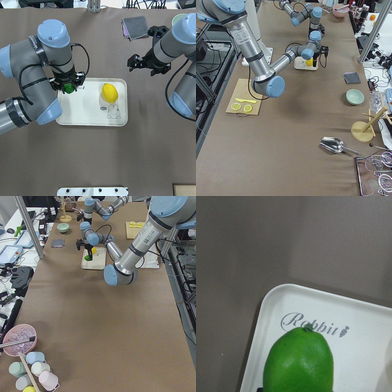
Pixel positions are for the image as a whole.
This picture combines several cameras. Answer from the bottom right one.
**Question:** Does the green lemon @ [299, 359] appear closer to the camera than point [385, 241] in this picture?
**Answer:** yep

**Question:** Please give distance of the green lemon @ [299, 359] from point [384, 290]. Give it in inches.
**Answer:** 6.8 in

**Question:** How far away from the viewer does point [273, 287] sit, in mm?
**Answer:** 244 mm

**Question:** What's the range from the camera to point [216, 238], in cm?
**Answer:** 23.2 cm

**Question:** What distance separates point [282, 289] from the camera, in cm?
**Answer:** 23.8 cm

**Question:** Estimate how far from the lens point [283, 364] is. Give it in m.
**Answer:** 0.133 m

